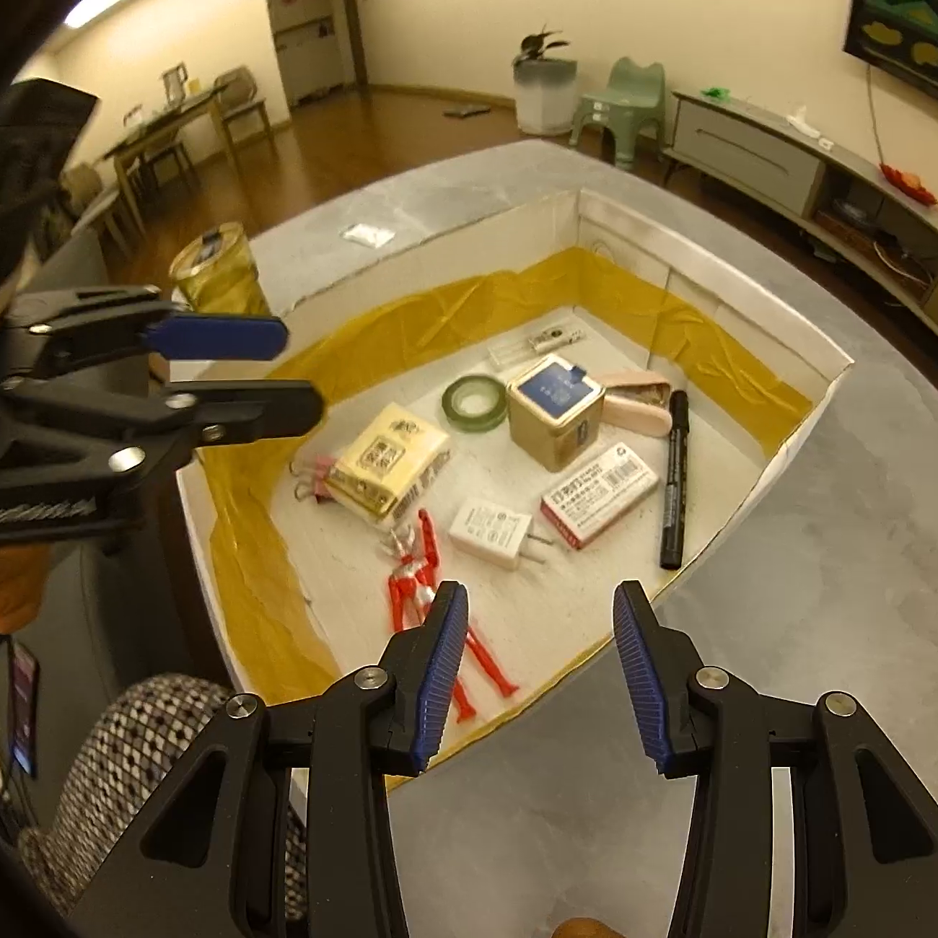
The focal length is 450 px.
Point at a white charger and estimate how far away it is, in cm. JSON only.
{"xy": [491, 531], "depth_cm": 25.0}
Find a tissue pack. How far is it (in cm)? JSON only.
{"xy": [390, 462], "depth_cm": 26.4}
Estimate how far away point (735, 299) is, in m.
0.226
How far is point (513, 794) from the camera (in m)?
0.194
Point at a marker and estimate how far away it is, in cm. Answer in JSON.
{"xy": [675, 477], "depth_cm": 27.4}
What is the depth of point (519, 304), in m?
0.319
